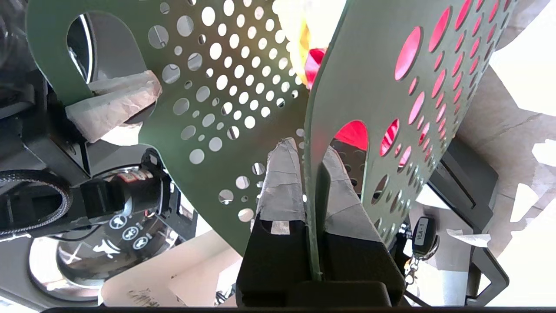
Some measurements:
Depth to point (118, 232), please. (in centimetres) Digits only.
100.8

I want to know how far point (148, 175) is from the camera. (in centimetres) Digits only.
59.1

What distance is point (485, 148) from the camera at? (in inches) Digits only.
22.3

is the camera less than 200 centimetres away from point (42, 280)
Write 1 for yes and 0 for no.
1

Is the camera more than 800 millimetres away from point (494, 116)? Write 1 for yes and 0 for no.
0

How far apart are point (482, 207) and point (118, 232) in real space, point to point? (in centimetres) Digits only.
108.3

